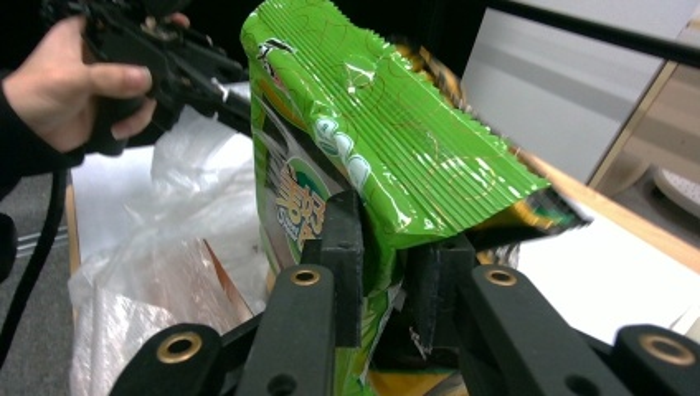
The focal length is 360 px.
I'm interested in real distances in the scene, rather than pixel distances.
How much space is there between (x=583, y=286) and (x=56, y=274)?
1.274 m

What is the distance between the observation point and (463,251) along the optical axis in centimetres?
7.4

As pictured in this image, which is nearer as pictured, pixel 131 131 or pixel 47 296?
pixel 131 131

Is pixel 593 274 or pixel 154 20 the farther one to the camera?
pixel 593 274

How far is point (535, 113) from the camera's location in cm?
139.8

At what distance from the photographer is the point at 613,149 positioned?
1.254m

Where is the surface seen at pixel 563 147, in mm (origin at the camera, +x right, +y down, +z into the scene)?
(822, -192, 1367)

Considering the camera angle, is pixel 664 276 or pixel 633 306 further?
pixel 664 276

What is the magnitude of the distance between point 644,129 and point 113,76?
4.836 feet

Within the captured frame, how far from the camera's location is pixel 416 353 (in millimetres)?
152

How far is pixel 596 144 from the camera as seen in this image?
1.282m

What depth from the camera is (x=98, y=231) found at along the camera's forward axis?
311 millimetres

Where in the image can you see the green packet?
[372, 149]

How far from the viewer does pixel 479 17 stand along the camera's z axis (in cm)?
126.4

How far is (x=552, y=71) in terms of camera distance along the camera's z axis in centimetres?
131.0

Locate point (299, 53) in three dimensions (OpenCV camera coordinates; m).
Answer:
(-0.016, -0.046, 0.114)

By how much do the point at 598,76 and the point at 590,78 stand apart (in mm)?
25

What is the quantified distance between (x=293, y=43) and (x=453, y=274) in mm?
88
